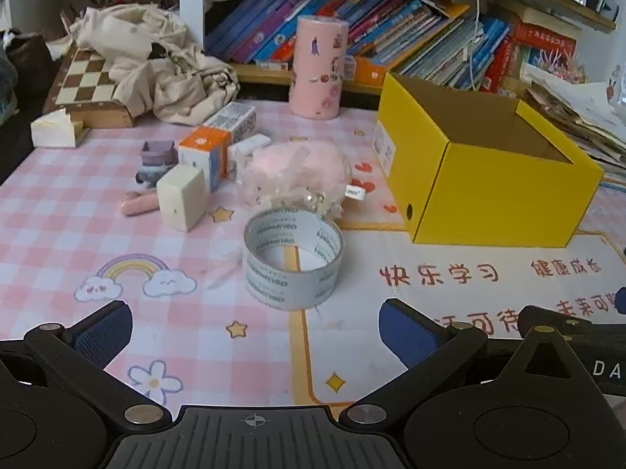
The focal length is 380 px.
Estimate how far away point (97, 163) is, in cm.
46.9
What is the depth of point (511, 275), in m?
0.34
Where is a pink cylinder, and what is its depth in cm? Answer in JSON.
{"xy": [317, 66], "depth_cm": 55.9}
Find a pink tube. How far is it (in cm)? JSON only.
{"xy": [139, 205], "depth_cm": 38.1}
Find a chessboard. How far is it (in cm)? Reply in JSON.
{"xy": [88, 84], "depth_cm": 53.4}
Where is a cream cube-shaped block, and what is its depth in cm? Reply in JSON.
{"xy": [181, 197], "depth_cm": 34.5}
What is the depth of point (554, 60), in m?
0.64
